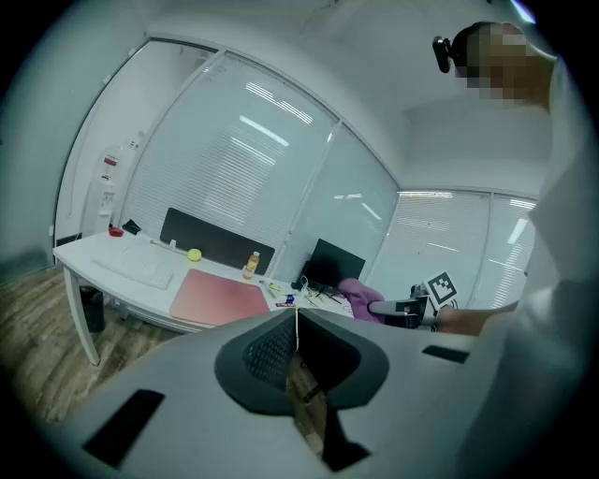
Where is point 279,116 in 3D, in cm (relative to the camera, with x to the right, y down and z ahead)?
(-13.8, -95.0, 87.0)

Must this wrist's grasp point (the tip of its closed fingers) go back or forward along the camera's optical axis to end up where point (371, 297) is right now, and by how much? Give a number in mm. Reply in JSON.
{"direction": "forward", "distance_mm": 184}

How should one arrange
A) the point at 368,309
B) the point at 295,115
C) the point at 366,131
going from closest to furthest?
the point at 368,309 → the point at 295,115 → the point at 366,131

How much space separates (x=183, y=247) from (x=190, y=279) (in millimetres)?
329

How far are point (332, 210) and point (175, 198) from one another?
1205 millimetres

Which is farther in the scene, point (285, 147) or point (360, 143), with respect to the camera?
point (360, 143)

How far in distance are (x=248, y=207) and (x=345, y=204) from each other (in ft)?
2.886

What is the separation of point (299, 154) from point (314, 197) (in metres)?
0.365

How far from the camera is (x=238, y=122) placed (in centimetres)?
76.6

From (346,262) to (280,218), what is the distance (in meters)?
0.680

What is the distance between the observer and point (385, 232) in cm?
163.5

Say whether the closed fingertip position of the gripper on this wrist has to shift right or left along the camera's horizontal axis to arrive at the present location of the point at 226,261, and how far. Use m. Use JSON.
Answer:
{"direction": "left", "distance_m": 0.492}

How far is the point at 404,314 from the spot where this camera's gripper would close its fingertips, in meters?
0.260

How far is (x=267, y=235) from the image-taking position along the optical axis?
1.022 m

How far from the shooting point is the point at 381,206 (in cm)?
152.3

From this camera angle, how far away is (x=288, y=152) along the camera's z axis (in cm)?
96.3

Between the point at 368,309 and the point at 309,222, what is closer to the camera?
the point at 368,309

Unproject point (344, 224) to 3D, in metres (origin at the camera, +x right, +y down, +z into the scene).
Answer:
(0.458, -0.150, 1.321)

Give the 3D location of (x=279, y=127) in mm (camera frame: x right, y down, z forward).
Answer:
(-136, -851, 892)

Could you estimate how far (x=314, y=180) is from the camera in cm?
108.0

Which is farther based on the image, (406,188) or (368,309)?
(406,188)

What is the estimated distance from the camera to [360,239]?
1452 millimetres

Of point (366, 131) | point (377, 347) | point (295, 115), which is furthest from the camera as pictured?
point (366, 131)

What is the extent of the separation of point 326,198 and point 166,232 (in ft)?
3.992

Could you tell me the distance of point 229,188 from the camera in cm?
85.0

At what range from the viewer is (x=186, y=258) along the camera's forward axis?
0.728 m

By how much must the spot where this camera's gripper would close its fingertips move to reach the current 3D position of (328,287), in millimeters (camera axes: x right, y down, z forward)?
(281, 381, 1134)
